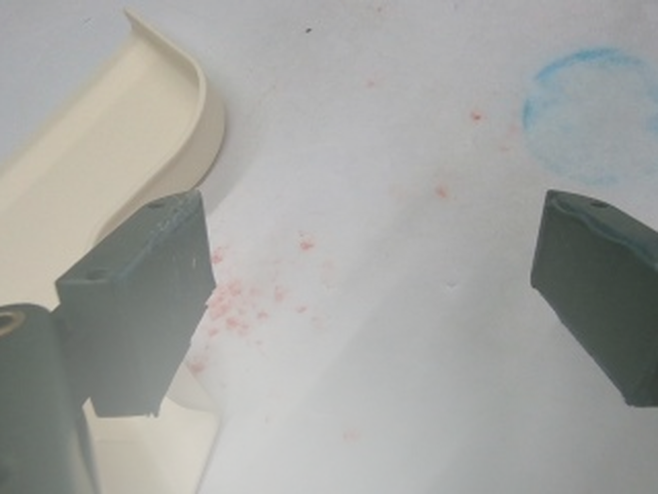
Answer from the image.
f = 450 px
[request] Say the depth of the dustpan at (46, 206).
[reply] 19.2 centimetres or so.
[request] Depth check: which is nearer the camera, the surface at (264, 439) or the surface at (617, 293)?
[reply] The surface at (617, 293).
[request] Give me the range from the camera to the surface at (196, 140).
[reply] I'd estimate 15.7 centimetres.
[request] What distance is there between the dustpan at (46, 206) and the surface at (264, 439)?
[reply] Approximately 13.9 centimetres.
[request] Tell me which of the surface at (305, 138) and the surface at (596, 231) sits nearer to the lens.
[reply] That would be the surface at (596, 231).
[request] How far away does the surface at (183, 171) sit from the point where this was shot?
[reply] The camera is 15.9 centimetres from the surface at (183, 171).
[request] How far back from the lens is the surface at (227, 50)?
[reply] Around 19.6 centimetres.
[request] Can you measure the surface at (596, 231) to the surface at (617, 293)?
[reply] Somewhere around 1.1 centimetres.
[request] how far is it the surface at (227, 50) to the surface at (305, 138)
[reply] Best guess: 6.8 centimetres.
